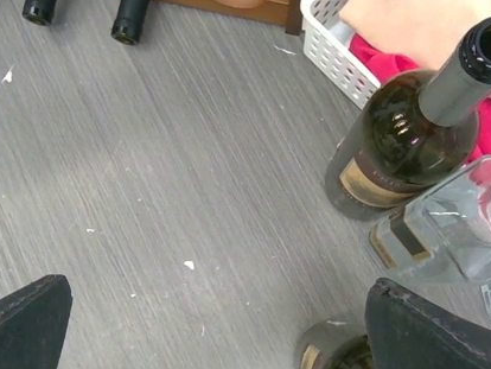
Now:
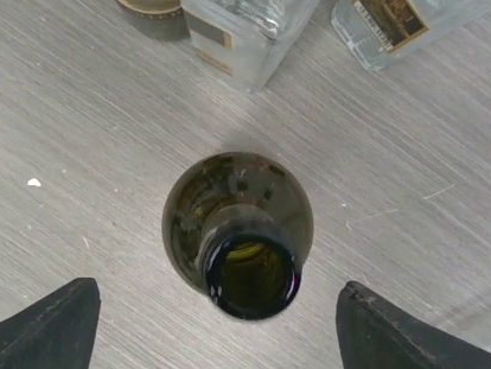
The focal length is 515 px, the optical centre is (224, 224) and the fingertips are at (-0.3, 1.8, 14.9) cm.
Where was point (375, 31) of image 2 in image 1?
out of view
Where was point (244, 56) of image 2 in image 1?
[422, 269]
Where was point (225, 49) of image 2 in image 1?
[410, 257]
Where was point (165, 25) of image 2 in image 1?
[356, 208]
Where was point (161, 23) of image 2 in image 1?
[356, 206]
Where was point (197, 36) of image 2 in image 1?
[390, 234]
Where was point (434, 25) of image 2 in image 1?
out of view
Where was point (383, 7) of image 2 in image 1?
out of view
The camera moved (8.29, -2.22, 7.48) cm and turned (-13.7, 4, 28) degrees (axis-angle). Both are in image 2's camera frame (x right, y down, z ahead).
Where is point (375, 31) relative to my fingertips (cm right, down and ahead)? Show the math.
Match in image 1: out of view, so can't triangulate
Depth by eye ~ 34.7 cm
Right of the camera ~ 10.3 cm
Down from the camera ~ -13.1 cm
From the fingertips = (right, down, depth) - fingertips = (10.3, -13.1, 34.7) - (-0.3, 1.8, 14.9) = (10.6, -14.9, 19.8) cm
Between the fingers? no
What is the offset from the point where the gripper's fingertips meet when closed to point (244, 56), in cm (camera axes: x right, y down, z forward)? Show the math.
Match in image 1: (422, 269)
Lens distortion: small
Corrected for the turn = (422, 269) rotated by (13.7, -4, -28) degrees = (356, 60)
Disparity in x = 356 - 244 = 112 px
Pixels from centre = 356 - 224 = 132 px
Depth = (focal length * move right - pixels from centre * move ahead) / disparity = (515 * 8.29 - 132 * 7.48) / 112 = (4269.35 - 987.36) / 112 = 3281.99 / 112 = 29.3 cm
Right of the camera = (x - centre x) * depth / focal length = (244 - 224) * 29.3 / 515 = 1.1 cm
Down from the camera = (y - centre y) * depth / focal length = (56 - 224) * 29.3 / 515 = -9.6 cm
From the fingertips = (right, down, depth) - fingertips = (1.1, -9.6, 29.3) - (-0.3, 1.8, 14.9) = (1.4, -11.4, 14.4) cm
Between the fingers? no
